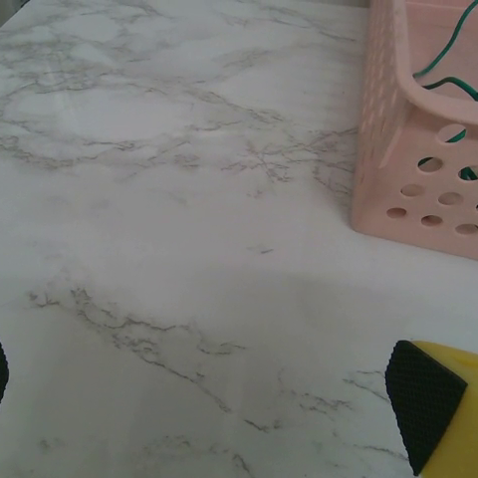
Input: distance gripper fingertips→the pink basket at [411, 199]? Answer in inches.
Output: 5
